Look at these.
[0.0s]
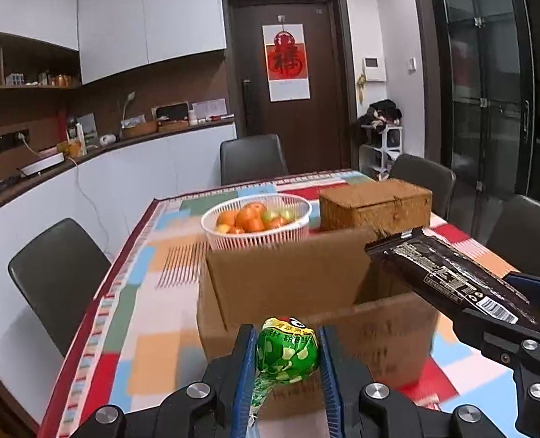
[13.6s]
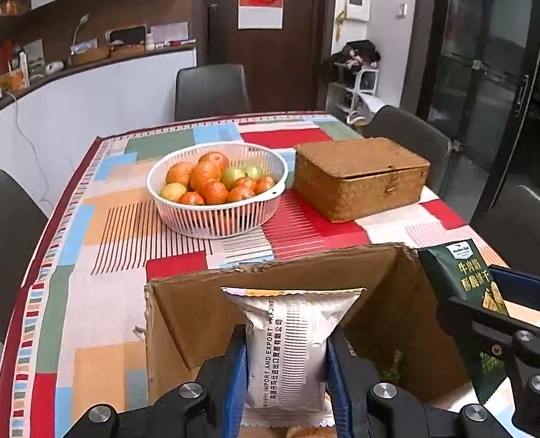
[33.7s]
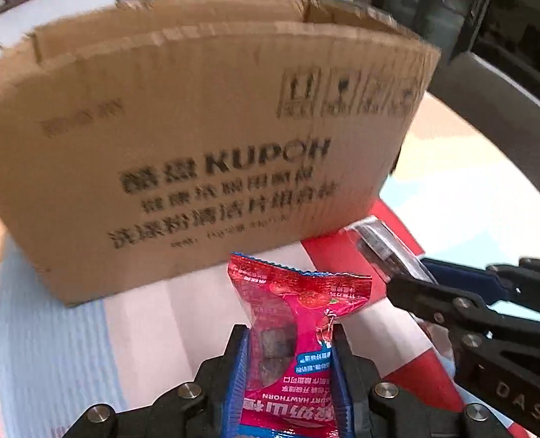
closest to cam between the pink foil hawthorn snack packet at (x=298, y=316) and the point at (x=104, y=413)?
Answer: The point at (x=104, y=413)
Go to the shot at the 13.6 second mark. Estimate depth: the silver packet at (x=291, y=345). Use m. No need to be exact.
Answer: Roughly 0.10 m
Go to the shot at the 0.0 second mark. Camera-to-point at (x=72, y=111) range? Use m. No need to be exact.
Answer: Roughly 1.95 m
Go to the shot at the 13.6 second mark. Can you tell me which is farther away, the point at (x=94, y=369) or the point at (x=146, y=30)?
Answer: The point at (x=146, y=30)
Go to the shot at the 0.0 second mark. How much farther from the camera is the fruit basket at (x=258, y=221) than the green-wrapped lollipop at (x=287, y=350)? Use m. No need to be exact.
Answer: Roughly 0.54 m
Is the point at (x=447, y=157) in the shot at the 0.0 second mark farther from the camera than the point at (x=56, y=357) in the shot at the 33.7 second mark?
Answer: Yes
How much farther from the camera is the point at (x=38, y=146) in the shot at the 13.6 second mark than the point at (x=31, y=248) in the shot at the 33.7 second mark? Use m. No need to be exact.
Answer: 1.09 m
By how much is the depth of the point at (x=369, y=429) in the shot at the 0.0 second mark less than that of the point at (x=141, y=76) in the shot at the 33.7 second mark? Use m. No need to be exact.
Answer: 0.03 m
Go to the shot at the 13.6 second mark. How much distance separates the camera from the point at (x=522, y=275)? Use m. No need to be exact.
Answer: Roughly 0.12 m
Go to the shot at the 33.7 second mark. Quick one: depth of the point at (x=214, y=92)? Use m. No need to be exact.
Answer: Roughly 0.11 m
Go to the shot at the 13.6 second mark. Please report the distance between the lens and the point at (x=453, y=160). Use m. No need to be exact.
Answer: Roughly 1.55 m
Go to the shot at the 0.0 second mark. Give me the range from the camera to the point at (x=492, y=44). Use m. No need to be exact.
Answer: Roughly 1.12 m
